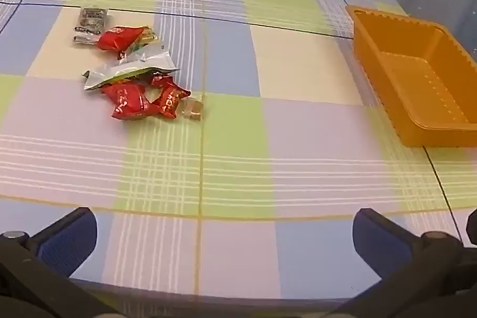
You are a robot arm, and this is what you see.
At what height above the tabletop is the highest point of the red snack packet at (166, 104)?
About 1.8 centimeters
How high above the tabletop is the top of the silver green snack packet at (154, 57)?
About 3.2 centimeters
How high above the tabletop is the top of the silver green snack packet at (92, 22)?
About 2.1 centimeters
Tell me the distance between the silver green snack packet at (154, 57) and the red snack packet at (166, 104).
About 6.9 centimeters
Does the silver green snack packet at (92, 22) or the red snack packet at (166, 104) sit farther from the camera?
The silver green snack packet
